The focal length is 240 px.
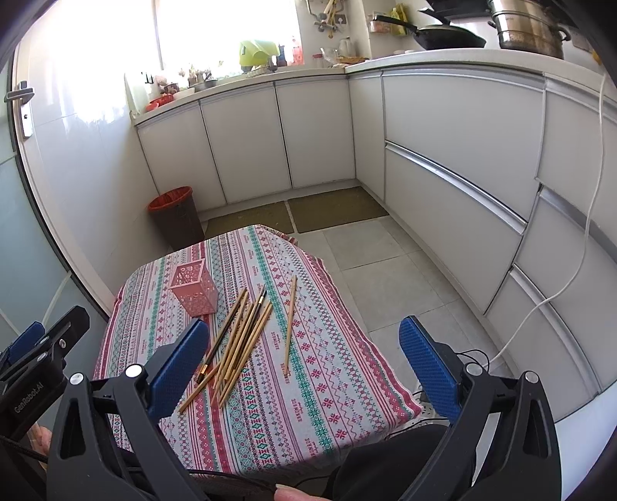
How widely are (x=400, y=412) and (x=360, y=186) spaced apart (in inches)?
54.83

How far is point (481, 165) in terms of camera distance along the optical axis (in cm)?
44.4

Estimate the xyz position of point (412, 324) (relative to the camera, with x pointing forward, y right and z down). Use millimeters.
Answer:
(99, 50, 32)

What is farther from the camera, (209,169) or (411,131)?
(209,169)

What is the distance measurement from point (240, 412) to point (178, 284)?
0.293 metres

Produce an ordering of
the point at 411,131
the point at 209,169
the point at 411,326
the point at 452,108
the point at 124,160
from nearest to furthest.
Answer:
the point at 411,326 < the point at 452,108 < the point at 411,131 < the point at 124,160 < the point at 209,169

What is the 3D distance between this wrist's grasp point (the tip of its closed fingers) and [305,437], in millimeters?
274

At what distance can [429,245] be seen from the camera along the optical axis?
31.89 inches

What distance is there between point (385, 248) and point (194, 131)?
1.137 metres

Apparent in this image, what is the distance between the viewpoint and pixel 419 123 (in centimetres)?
64.3

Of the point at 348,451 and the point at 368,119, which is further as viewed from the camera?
the point at 368,119

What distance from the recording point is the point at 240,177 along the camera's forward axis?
4.216 feet

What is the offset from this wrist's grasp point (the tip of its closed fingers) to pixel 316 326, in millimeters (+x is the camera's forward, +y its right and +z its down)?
(307, 22, 100)

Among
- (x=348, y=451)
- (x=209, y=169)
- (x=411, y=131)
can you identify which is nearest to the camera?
(x=348, y=451)

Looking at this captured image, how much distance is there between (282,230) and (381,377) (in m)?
0.953

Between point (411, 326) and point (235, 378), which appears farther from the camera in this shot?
point (235, 378)

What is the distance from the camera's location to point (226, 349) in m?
0.403

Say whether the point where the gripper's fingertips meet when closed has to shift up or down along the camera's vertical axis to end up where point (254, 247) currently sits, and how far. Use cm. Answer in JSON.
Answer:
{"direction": "up", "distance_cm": 5.5}

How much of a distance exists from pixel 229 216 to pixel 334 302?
3.667 feet

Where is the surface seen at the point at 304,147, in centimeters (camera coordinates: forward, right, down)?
(124.6, -0.1, -60.2)

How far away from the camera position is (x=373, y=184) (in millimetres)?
1195

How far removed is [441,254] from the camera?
2.444 ft

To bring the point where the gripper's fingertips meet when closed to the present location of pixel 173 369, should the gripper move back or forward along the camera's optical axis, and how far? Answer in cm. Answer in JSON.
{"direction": "back", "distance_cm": 5.6}

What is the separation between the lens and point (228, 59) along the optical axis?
125.4 centimetres

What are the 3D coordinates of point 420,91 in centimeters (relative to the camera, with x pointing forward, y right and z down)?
(56.3, 37.3, -52.7)

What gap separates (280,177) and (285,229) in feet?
1.152

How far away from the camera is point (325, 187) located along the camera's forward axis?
1.443m
